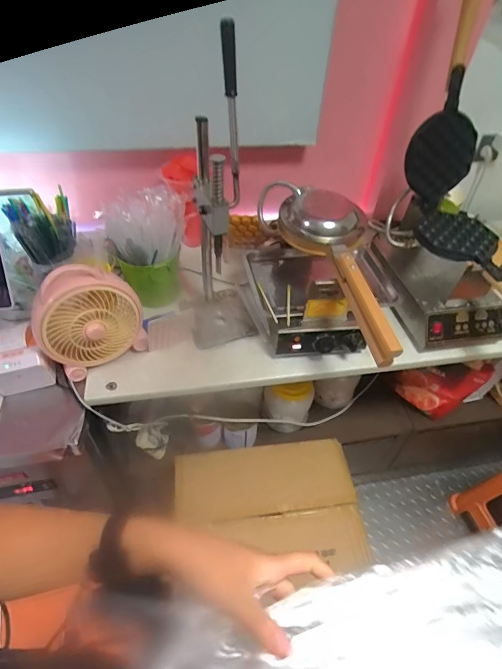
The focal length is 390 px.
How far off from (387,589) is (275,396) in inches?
30.91

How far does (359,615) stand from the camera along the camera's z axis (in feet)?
1.093

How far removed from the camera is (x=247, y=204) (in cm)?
134.5

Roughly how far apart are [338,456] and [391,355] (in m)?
0.482

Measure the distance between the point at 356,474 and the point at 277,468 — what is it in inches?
21.93

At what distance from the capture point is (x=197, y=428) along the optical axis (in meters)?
1.093

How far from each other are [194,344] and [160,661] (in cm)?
64.1

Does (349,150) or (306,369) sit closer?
(306,369)

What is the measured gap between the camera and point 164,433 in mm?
1080

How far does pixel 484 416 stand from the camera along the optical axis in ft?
4.328

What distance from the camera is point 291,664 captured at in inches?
12.38

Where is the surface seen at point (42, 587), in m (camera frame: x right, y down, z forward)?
(-0.190, 0.231, 0.357)

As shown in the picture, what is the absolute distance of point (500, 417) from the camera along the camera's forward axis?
1316 millimetres

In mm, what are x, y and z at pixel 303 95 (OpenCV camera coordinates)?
(137, -624, 1024)

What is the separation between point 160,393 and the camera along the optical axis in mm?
846

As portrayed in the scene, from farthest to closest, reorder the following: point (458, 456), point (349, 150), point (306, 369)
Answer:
1. point (458, 456)
2. point (349, 150)
3. point (306, 369)

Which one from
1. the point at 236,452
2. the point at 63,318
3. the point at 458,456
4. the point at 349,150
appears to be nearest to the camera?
the point at 63,318

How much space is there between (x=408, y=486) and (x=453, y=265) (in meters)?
0.896

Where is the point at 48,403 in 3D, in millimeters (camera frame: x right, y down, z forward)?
(-432, 147, 836)

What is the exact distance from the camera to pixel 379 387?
1.321 meters

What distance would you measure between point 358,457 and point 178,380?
0.757 m

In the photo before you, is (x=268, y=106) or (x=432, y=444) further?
(x=432, y=444)

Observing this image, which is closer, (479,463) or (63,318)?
(63,318)
